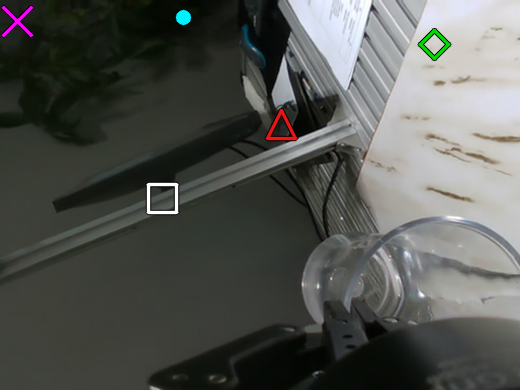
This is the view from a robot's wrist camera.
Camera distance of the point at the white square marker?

0.75 meters

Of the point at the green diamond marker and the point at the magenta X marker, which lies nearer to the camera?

the point at the green diamond marker

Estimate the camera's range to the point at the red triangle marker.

1.08 meters

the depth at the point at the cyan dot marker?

1.58 meters

